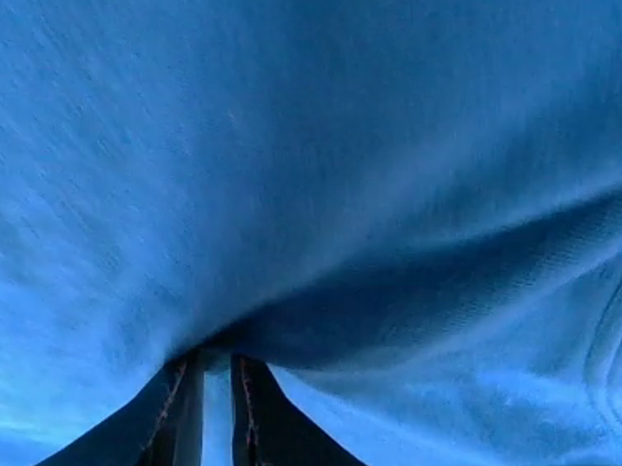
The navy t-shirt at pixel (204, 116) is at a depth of 9.5 centimeters.
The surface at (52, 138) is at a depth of 9.7 centimeters.
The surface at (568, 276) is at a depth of 12.5 centimeters.
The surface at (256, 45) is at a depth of 8.7 centimeters.
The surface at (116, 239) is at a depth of 11.3 centimeters.
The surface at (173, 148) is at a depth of 9.9 centimeters.
